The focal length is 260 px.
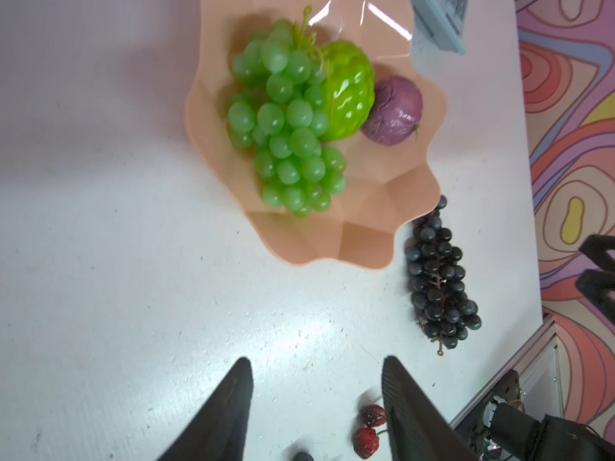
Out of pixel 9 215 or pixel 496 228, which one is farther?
pixel 496 228

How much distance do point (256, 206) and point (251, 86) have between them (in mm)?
81

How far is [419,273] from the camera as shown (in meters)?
0.33

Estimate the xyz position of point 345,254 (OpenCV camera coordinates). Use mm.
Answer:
(36, 21, 238)

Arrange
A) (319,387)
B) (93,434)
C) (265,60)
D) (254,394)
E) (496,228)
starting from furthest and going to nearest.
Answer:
(496,228) > (319,387) > (254,394) > (93,434) > (265,60)

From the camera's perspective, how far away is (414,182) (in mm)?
272

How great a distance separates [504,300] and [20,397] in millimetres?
624

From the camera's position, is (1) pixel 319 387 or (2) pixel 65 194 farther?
(1) pixel 319 387

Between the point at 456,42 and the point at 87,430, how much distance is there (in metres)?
0.51

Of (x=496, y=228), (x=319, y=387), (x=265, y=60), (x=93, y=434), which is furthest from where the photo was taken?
(x=496, y=228)

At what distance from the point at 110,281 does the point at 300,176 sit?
0.509 feet

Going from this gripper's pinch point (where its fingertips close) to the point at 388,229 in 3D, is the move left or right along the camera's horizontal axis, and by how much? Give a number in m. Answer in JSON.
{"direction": "right", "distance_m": 0.080}

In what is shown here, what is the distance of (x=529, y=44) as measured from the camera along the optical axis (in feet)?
1.68

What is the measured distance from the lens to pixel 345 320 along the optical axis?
29.6 centimetres

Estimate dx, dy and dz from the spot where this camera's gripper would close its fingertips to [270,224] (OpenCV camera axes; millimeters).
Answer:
(-30, -54, 101)

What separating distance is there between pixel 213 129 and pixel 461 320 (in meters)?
0.34

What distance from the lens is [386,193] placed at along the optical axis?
277mm

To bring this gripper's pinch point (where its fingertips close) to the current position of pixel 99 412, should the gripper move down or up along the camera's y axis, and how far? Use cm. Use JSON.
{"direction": "down", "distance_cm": 7.2}

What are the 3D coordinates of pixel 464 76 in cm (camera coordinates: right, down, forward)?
(24.8, -22.7, 39.5)

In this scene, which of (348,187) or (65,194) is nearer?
(65,194)

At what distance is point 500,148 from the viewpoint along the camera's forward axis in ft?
1.48

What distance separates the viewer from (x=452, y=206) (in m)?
0.39

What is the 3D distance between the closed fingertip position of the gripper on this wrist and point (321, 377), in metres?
0.21

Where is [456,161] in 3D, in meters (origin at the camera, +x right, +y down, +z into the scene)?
(0.231, -0.100, 0.390)

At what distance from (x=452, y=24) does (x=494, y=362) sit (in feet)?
1.69

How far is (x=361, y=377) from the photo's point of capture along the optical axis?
309 mm

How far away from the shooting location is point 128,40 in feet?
0.63
